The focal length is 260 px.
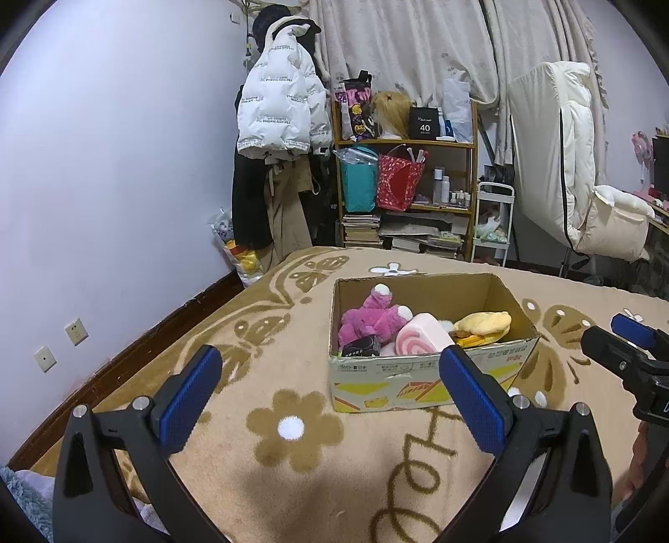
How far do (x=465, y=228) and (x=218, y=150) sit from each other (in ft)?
4.454

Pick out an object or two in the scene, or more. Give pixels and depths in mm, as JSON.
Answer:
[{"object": "yellow plush", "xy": [485, 326], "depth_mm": 266}, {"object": "pink roll cushion", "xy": [422, 336], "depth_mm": 276}, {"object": "pink plush", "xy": [372, 320], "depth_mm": 308}, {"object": "beige flower-pattern blanket", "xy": [293, 418], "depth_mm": 278}, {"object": "box", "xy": [418, 376], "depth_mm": 239}]

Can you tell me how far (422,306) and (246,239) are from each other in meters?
1.042

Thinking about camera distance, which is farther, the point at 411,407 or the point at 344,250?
the point at 344,250

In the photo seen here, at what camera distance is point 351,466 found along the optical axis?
0.218m

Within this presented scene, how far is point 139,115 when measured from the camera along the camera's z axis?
0.719 metres

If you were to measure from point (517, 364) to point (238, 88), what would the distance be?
5.559 ft

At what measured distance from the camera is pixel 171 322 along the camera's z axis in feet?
3.517

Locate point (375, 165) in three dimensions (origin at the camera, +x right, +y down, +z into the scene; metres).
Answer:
(0.206, -0.497, 1.110)

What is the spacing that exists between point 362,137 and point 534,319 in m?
1.082

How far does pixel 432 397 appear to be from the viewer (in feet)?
0.861

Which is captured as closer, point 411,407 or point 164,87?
point 411,407

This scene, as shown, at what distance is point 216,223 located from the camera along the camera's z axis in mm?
1183

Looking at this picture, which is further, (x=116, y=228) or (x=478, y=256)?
(x=478, y=256)

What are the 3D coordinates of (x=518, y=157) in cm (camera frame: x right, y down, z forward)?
(86.9, -53.2, 86.9)

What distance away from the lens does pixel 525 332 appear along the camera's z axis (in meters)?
0.244

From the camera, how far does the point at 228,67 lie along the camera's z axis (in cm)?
105.7

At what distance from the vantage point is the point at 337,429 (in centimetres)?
26.4
